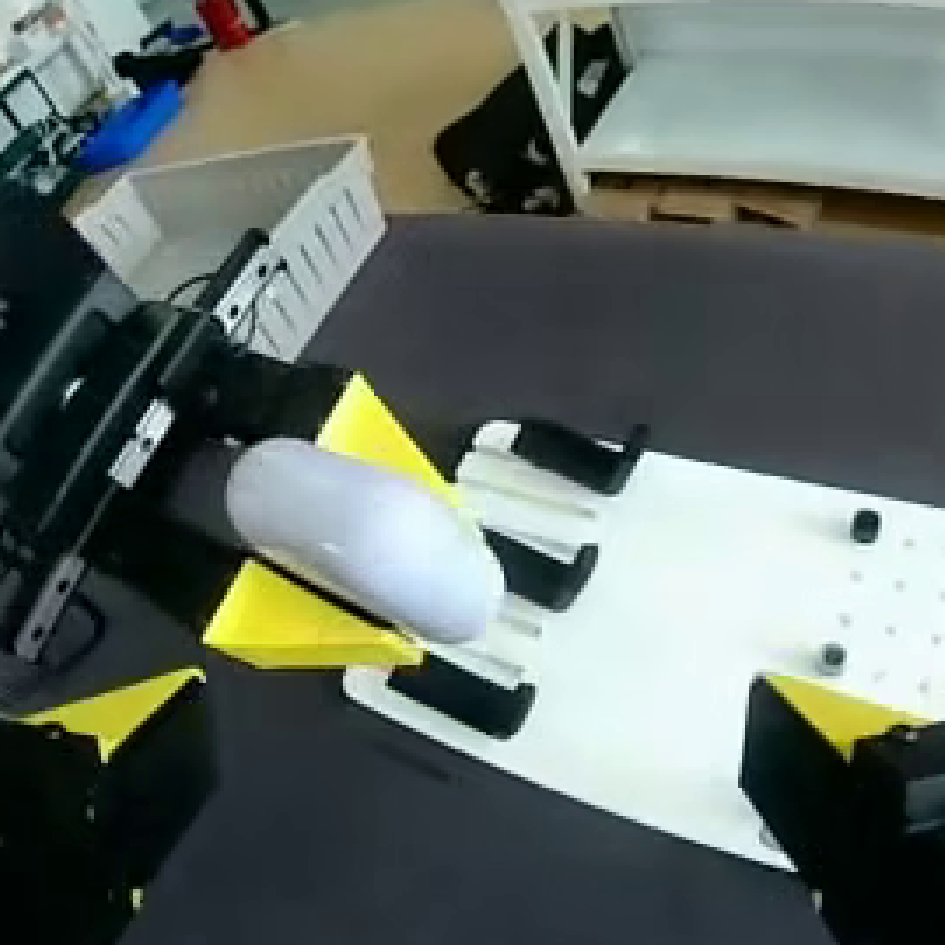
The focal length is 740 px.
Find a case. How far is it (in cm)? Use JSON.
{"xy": [362, 537], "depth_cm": 12.6}
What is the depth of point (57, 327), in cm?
17.1
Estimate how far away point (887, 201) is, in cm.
141.1
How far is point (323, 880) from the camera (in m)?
0.270
